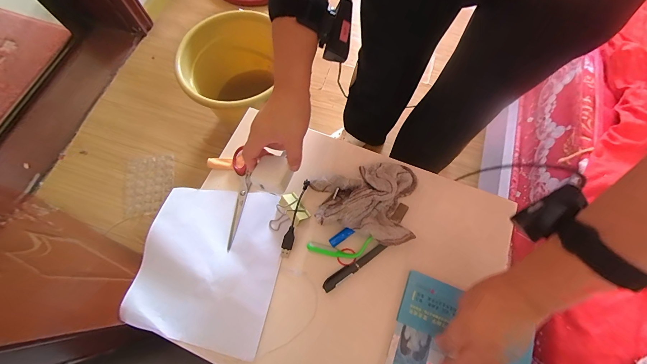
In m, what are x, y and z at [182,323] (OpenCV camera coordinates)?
(-0.197, 0.198, 0.399)

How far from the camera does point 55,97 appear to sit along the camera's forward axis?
1114mm

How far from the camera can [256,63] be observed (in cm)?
102.0

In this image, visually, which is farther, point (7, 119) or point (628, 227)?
point (7, 119)

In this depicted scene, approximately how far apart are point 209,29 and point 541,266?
0.960 metres

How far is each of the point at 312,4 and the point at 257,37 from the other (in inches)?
29.62

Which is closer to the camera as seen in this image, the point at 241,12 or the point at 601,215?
the point at 601,215

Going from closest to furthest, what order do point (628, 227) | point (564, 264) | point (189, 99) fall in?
point (628, 227) < point (564, 264) < point (189, 99)

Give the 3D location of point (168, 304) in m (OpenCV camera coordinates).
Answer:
(-0.219, 0.174, 0.406)

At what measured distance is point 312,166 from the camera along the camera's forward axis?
0.477m

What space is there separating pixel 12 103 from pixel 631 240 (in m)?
1.606

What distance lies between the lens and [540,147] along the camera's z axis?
630mm

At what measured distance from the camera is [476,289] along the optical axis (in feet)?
1.083

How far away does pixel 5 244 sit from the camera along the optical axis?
23.16 inches

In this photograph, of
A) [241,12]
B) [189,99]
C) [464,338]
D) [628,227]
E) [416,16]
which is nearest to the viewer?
[628,227]

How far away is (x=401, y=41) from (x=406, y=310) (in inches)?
21.37

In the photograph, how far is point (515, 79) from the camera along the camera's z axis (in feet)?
1.567

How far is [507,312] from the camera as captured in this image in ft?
0.951

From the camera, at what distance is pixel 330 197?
0.465 meters

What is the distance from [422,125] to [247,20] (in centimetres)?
68.4

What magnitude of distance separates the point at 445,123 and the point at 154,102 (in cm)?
107.3

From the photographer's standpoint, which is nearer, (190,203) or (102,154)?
(190,203)

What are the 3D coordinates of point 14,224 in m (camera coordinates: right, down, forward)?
(-0.644, 0.090, 0.596)
